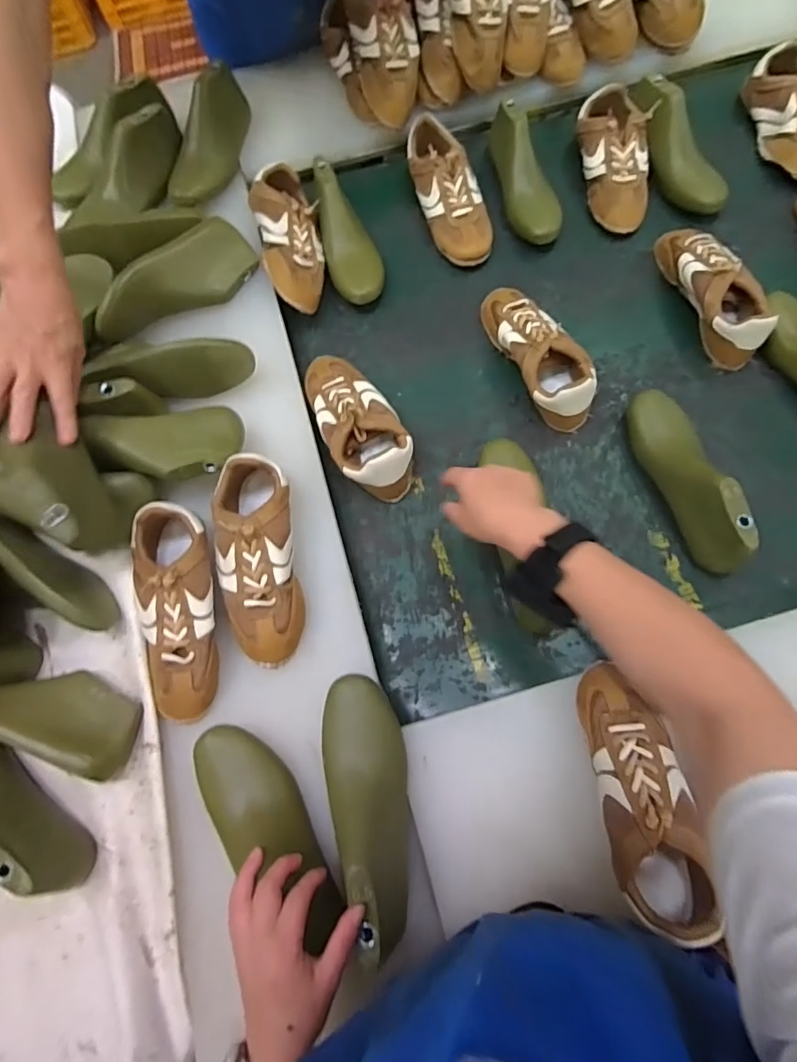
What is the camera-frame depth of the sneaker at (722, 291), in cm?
69.6
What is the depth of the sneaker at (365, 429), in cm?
66.6
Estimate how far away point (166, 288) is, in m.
0.649
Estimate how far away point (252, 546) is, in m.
0.541
